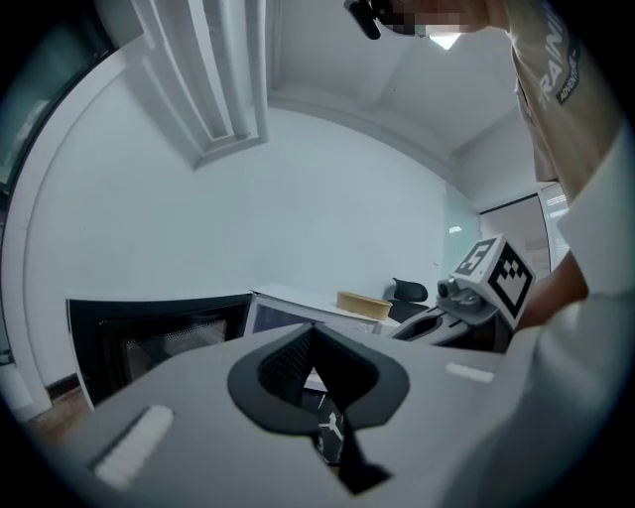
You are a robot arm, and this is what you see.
- Estimate depth: the point at (363, 171). Measure in centimeters. Number only.
= 121.5
- Please tell me the depth of the point at (349, 279) as seen from the camera. Measure in centimeters. Number only.
= 107.7
- How far back from the lens is the point at (324, 189)? Measure in centimeters. Number only.
= 112.4
- How far does the point at (309, 245) lie from the point of view of this shot? Measure in centimeters. Number only.
= 105.2
- what is distance of the point at (274, 225) to the camera
Measure in centimeters. Number only.
= 102.4
- Where along the depth axis is the point at (382, 242), counting from the camera? Measure in centimeters. Number only.
= 116.4
